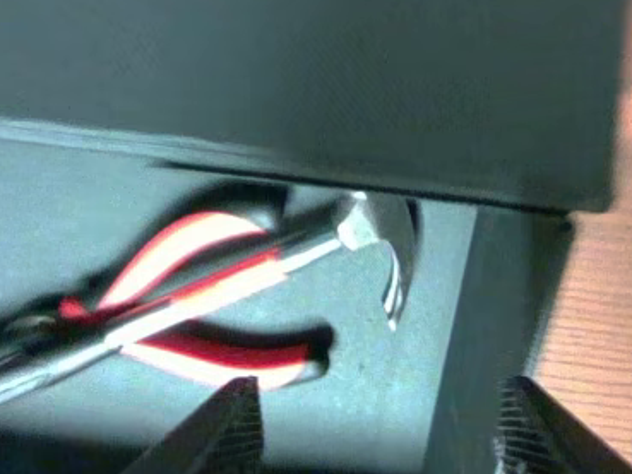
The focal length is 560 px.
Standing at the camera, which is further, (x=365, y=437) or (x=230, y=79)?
(x=365, y=437)

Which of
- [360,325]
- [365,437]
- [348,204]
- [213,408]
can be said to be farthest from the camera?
[365,437]

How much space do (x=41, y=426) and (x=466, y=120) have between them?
0.709 ft

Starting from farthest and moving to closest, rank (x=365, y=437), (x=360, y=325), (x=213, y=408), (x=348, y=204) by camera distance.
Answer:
(x=365, y=437) → (x=360, y=325) → (x=348, y=204) → (x=213, y=408)

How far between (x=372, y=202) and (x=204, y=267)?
61 millimetres

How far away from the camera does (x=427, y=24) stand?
0.10 metres

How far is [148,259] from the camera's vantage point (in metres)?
0.19

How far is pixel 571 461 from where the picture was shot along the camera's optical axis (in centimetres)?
6.6

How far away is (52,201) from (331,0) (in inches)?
5.29

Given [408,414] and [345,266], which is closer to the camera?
[345,266]

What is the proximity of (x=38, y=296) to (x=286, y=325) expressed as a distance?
0.09 m

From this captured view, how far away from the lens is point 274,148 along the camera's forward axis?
0.313 feet

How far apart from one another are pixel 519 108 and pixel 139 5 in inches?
2.73

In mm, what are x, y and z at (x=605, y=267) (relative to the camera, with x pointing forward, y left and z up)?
(182, -100, -11)

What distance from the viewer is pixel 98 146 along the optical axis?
0.10m

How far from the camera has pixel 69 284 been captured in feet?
0.68

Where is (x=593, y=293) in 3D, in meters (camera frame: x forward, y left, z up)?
(0.187, -0.098, -0.020)

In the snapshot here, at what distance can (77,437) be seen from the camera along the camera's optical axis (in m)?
0.23

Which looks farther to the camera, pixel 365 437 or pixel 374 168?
pixel 365 437

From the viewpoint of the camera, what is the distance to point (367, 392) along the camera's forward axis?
0.21m

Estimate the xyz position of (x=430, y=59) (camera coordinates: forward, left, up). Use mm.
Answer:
(97, -21, 32)

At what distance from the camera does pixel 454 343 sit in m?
0.19

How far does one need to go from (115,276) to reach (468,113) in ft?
0.48
